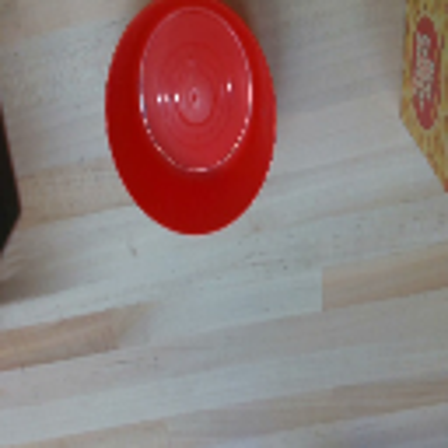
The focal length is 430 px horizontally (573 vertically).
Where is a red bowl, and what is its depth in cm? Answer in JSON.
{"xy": [190, 96], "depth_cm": 35.4}
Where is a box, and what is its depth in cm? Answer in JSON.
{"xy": [425, 82], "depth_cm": 30.5}
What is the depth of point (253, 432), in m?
0.488
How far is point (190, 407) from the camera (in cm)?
47.6
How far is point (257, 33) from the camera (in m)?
0.339
